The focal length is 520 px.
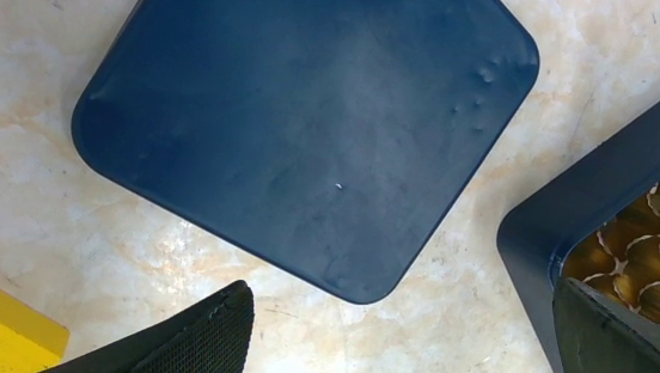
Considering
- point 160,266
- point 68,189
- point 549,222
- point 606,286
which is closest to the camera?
point 68,189

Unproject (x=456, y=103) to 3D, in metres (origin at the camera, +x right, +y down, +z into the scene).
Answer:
(0.070, -0.046, 0.284)

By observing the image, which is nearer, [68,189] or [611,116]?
[68,189]

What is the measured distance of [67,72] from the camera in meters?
0.24

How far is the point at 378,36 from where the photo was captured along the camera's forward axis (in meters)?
0.26

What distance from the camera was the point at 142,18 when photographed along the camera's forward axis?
233 millimetres

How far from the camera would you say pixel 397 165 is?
28.5 cm

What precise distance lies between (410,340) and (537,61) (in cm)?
18.9

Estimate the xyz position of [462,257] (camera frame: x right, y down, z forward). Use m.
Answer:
(0.085, 0.046, 0.323)

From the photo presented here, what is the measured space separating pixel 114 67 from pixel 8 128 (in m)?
0.05

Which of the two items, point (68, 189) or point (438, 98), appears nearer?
point (68, 189)

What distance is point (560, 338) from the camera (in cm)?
13.2

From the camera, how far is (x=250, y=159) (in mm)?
261

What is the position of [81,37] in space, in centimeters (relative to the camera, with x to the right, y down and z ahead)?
(-10.3, -6.2, 23.7)

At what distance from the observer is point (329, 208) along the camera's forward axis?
0.28m

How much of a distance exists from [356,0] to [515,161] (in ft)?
0.46

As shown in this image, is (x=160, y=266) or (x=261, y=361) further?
(x=261, y=361)

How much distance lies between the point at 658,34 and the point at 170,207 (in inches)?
12.63

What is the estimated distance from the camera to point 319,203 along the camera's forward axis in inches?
10.92

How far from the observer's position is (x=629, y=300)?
32.4cm

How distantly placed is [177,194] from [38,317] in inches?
3.35

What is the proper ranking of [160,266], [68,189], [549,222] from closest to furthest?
[68,189] < [160,266] < [549,222]

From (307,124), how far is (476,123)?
0.10 meters
